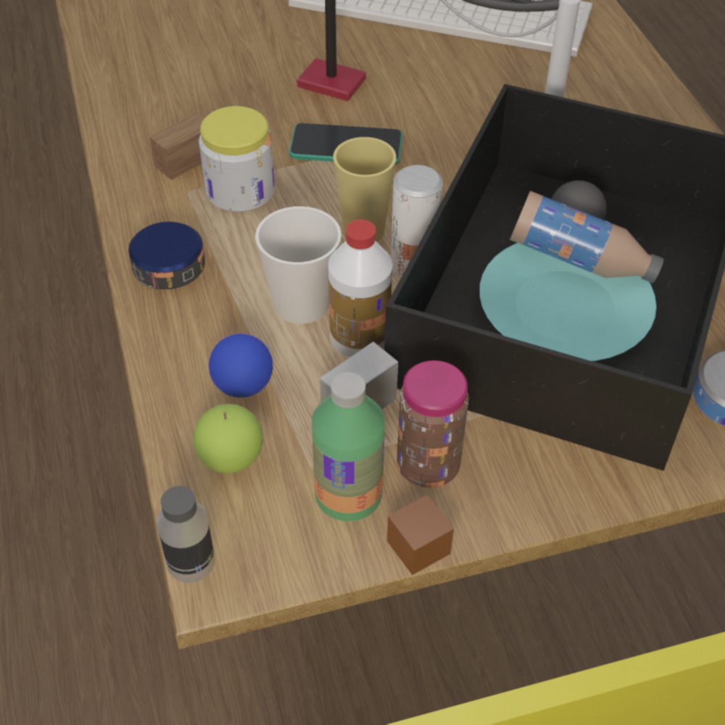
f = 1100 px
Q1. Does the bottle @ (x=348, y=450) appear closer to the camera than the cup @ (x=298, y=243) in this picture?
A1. yes

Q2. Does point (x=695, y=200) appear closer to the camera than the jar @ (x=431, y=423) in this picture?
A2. no

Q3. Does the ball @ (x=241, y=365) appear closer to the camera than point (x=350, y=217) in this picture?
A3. yes

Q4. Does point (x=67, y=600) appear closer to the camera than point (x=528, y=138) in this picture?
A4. no

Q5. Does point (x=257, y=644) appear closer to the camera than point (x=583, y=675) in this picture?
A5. no

